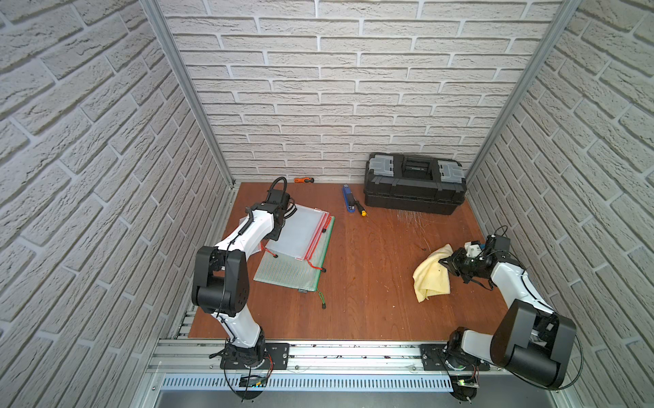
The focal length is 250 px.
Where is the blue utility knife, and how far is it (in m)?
(351, 201), 1.086 m
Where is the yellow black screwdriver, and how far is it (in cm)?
(363, 212), 108.7 cm
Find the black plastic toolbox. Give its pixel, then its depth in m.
(394, 182), 1.000 m
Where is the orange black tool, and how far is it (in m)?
(296, 180), 1.242 m
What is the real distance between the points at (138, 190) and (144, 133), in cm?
16.5
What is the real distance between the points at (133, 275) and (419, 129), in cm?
110.3
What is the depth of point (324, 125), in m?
1.036
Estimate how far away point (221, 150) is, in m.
1.119
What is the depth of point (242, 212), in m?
1.119
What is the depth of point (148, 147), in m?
0.712
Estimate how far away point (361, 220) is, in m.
1.085
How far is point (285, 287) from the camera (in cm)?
89.0
